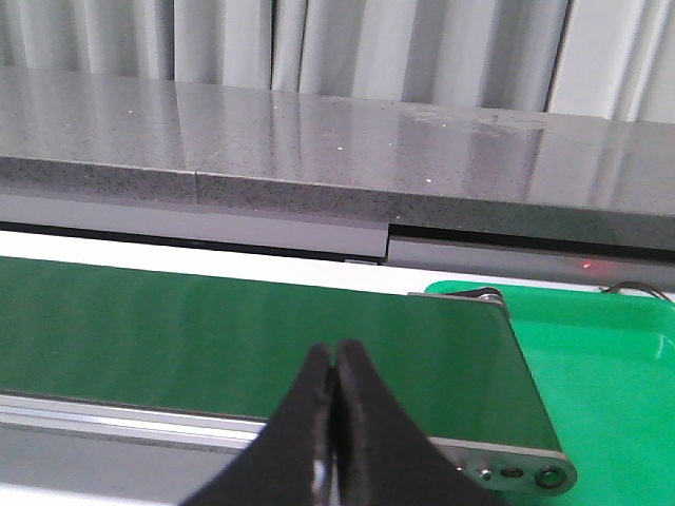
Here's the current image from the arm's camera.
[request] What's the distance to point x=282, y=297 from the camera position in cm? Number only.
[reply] 38.4
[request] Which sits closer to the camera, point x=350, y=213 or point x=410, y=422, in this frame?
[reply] point x=410, y=422
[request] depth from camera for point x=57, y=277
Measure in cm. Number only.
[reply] 38.9
